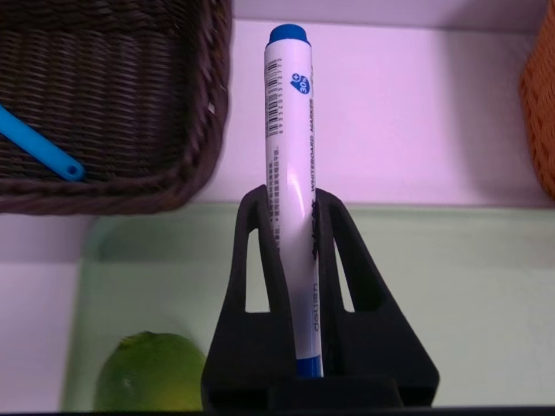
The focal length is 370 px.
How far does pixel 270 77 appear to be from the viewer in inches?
5.22

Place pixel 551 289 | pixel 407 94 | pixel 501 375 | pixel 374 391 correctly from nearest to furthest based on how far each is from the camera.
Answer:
pixel 374 391 → pixel 501 375 → pixel 551 289 → pixel 407 94

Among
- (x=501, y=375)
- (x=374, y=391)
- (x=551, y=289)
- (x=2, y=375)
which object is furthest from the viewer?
(x=551, y=289)

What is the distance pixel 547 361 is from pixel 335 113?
0.760 ft

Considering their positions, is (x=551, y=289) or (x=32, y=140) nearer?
(x=32, y=140)

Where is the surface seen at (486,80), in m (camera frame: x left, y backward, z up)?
(-0.179, -0.326, 0.110)

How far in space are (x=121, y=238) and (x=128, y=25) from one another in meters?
0.166

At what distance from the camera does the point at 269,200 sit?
131mm

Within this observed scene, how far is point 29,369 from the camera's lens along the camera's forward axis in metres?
0.228

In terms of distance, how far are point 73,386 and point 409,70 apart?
34.9cm

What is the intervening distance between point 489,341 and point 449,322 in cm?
2.9

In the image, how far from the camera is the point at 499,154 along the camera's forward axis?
0.304 metres

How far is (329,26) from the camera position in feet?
1.094

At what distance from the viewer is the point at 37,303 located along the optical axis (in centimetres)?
24.1

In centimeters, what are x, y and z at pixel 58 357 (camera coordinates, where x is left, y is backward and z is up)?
(14.1, -23.2, -9.6)

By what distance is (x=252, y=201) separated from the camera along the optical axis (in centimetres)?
13.0

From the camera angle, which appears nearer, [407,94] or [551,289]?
[551,289]

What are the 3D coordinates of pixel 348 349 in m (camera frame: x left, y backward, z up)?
(-0.016, -0.083, -0.031)

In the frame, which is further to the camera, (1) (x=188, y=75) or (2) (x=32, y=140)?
(1) (x=188, y=75)

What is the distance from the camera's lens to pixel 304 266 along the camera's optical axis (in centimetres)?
12.6

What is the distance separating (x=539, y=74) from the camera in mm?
280

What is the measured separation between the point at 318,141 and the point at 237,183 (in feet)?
0.242

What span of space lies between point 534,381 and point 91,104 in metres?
0.364
